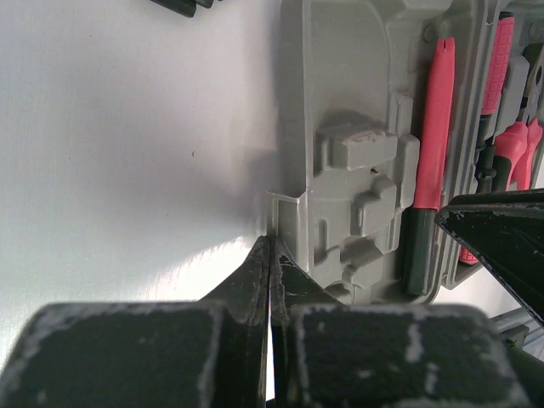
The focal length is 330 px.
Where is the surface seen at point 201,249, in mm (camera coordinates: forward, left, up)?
(147, 32, -20)

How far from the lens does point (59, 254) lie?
0.115 meters

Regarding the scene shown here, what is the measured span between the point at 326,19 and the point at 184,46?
64 mm

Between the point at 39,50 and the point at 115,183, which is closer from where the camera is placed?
the point at 39,50

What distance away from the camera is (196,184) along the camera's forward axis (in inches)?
5.37

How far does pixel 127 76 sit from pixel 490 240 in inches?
7.17

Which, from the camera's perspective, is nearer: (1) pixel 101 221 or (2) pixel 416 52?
(1) pixel 101 221

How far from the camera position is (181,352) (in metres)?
0.031

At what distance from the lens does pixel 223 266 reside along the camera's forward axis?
0.515 feet

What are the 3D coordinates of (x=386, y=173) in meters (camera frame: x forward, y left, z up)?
(0.184, -0.062, 0.017)

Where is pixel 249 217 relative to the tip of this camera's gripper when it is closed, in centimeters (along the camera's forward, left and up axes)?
(0.7, 1.0, 1.3)

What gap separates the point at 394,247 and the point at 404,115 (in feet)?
0.272

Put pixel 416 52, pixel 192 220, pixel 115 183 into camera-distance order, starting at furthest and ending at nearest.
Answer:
pixel 416 52, pixel 192 220, pixel 115 183

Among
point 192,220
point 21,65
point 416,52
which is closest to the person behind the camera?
point 21,65

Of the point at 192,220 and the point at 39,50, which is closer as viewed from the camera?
the point at 39,50

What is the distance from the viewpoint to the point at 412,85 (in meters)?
0.182

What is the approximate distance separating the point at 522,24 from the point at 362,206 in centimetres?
16.8

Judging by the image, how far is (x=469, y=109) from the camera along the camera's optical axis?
18.8 cm

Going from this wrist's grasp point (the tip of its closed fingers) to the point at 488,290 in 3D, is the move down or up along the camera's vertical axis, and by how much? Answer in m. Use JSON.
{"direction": "down", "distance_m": 0.080}

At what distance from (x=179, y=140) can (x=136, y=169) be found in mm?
19

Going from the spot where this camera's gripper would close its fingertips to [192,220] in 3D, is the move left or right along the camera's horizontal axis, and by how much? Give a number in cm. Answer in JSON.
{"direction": "left", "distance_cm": 3.3}

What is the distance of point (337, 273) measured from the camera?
188 mm

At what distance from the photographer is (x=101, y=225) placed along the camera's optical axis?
4.73 inches

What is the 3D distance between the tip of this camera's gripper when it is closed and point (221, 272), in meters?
0.028

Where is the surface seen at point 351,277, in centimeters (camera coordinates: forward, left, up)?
(18.9, -4.4, -4.2)

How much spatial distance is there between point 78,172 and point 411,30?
16.9 cm

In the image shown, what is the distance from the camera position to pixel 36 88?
9.8 centimetres
